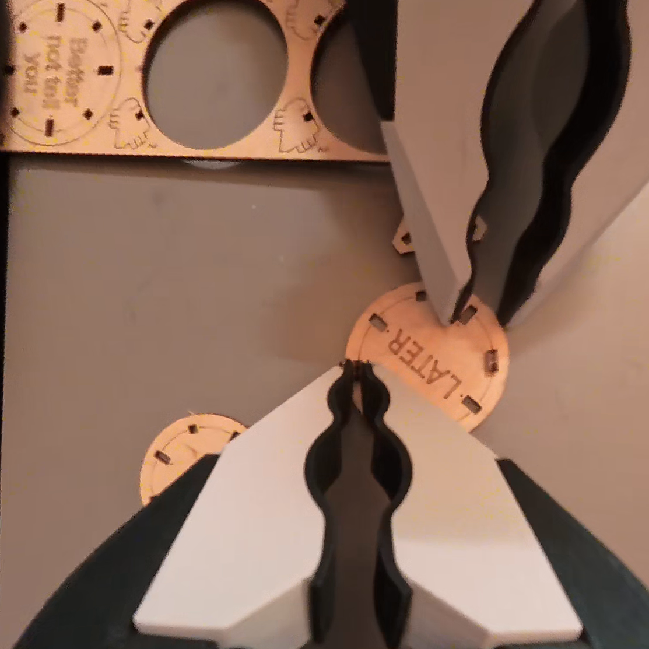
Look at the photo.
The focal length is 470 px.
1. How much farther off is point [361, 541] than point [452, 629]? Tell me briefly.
About 90 mm further away.
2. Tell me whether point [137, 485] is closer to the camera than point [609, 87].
No
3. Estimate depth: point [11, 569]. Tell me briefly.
I'd estimate 179 mm.
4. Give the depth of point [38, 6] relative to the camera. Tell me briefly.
About 203 mm from the camera.
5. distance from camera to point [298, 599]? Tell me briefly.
Looks like 63 mm.
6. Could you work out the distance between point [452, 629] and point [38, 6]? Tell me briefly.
~242 mm
